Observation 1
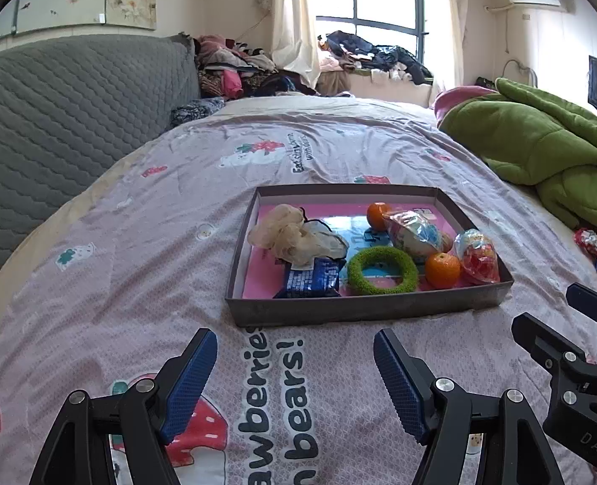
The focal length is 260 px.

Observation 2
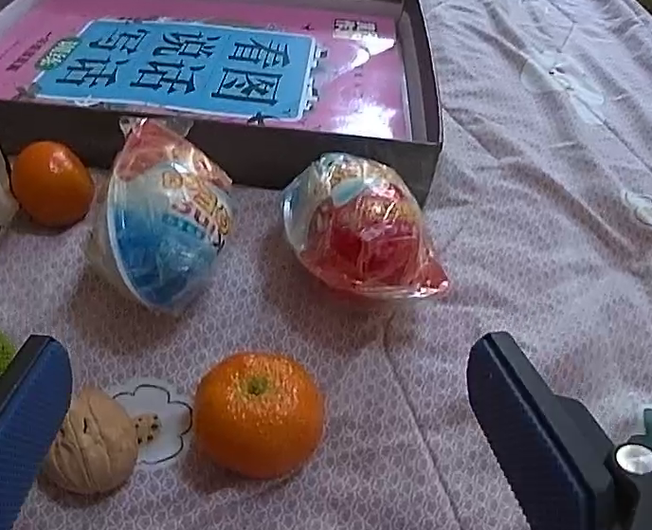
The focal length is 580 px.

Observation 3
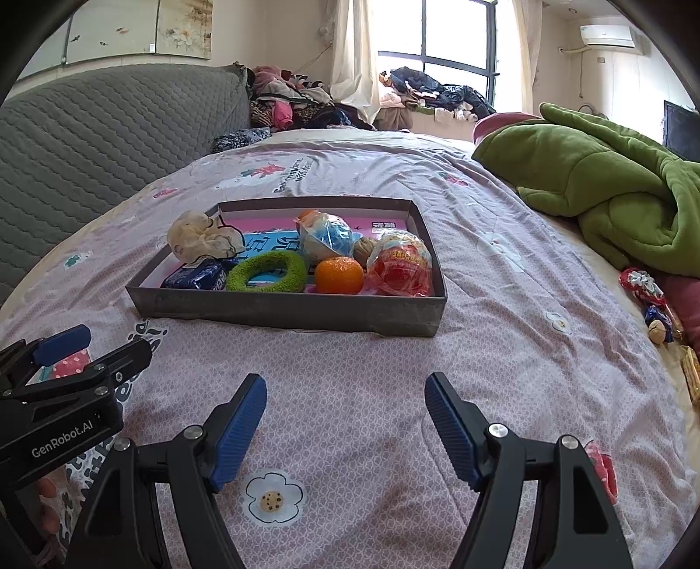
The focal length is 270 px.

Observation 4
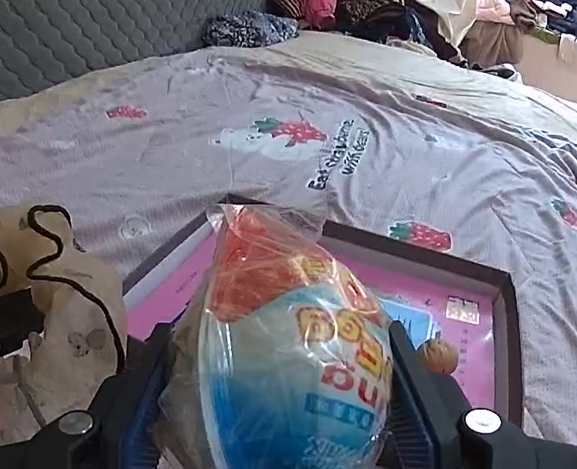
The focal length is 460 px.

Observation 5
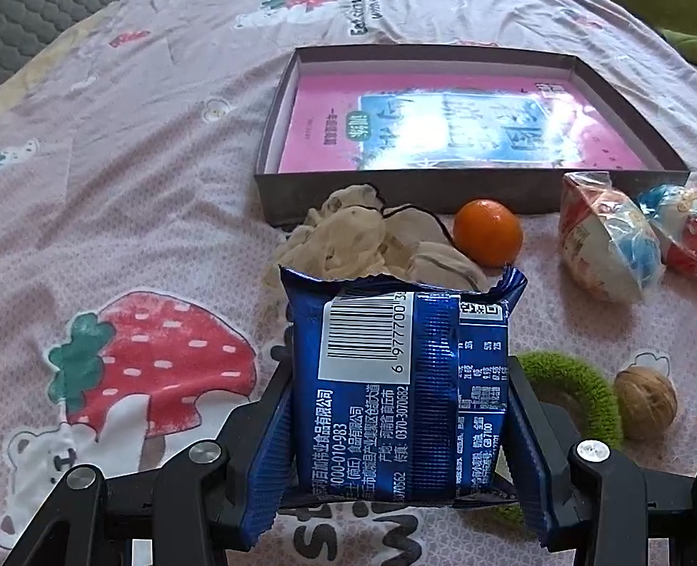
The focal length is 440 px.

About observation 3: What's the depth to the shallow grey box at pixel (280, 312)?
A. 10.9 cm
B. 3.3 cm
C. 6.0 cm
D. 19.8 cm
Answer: D.
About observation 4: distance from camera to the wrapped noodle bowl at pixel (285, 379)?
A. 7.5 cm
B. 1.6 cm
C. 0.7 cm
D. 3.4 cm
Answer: A.
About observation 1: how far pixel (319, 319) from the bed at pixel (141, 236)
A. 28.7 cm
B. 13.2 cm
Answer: A.
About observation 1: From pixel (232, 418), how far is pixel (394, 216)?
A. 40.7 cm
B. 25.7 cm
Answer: B.
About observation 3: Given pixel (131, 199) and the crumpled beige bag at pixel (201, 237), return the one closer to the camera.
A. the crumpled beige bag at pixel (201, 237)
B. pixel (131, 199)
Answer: A.
